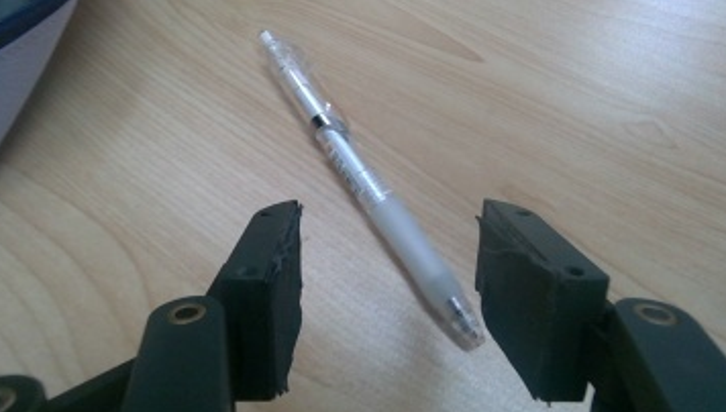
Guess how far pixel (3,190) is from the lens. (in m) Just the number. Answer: 0.157
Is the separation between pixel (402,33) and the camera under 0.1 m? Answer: no
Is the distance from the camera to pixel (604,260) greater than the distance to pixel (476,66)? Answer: no
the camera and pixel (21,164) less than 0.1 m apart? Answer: no
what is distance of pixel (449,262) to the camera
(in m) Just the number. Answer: 0.152
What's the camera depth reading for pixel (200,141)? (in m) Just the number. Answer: 0.170
